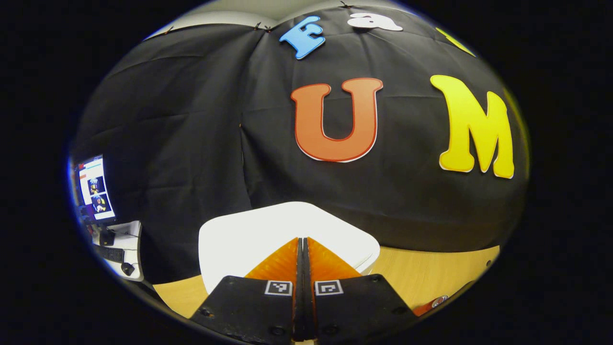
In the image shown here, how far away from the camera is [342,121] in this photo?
1.371 ft

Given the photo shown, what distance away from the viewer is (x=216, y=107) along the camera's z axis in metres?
0.519

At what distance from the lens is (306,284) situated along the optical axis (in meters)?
0.066

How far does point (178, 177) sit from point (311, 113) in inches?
23.85

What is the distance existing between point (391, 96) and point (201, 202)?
826mm

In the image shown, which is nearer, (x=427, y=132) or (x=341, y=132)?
(x=427, y=132)

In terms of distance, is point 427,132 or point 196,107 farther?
point 196,107

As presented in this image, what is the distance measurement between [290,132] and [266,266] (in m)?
0.497

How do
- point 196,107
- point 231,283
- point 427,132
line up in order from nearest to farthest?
point 231,283 → point 427,132 → point 196,107

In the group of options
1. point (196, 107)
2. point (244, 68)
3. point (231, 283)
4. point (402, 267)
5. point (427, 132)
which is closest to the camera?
point (231, 283)

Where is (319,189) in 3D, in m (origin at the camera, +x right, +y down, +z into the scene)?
(0.044, 0.047, 0.497)

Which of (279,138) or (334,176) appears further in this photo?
(279,138)

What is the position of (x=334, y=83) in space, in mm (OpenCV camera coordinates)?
(94, -339, 401)

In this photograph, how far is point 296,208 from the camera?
0.908ft

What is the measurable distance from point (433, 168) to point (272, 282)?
1.354 ft

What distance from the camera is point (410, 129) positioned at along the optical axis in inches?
12.04

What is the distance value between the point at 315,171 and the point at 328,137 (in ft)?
0.418

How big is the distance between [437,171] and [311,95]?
18.37 inches

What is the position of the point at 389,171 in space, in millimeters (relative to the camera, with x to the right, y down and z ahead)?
(221, -14, 364)

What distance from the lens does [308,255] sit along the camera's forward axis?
10.5 cm

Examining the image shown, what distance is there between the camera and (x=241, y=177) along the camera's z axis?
2.136ft

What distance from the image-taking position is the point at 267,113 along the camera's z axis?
54.4 cm

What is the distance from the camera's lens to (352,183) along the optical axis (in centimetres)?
43.1
